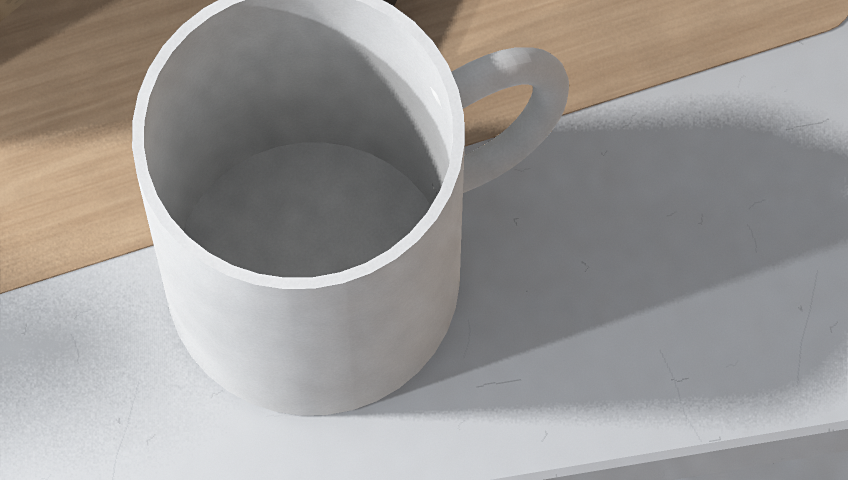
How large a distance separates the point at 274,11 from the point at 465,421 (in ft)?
0.458

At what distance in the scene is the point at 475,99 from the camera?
2.669 ft

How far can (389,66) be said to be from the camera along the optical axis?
0.832m

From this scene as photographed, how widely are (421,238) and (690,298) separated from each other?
0.137 meters

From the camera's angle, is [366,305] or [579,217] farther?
[579,217]

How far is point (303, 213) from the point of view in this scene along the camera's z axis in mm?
896

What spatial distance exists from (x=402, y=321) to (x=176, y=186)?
0.081m

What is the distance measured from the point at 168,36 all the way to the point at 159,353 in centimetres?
9.8

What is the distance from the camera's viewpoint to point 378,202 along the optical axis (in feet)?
2.945

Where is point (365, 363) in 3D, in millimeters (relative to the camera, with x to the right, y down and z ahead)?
(-16, 34, 845)

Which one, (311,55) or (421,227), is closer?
(421,227)

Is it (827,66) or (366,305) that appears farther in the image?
(827,66)

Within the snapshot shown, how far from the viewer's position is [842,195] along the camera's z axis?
2.966 ft

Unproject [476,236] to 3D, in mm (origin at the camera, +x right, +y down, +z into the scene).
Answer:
(15, -1, 900)

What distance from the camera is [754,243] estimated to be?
89.9 cm

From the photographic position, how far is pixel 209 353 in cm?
85.9

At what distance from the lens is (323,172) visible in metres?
0.901
